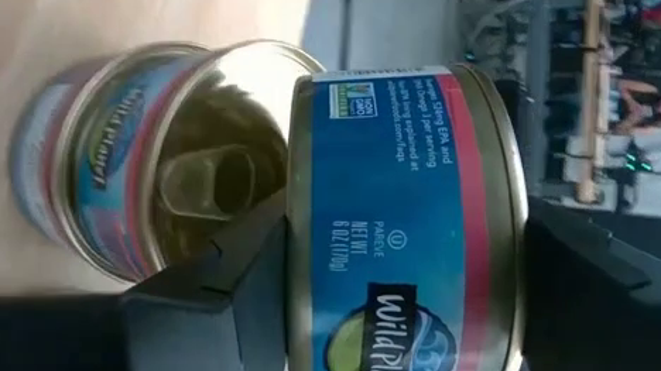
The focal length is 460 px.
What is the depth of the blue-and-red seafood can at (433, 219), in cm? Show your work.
Real size ≈ 4.3 cm
Edge pixels: (293, 219), (526, 219)
Size in pixels = 526 - 293 = 233 px
Depth = focal length × real size / size in pixels = 460 × 4.3 / 233 = 8.5 cm
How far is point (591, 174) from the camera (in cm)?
268.5
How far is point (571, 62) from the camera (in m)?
2.930
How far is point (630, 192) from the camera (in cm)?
314.0
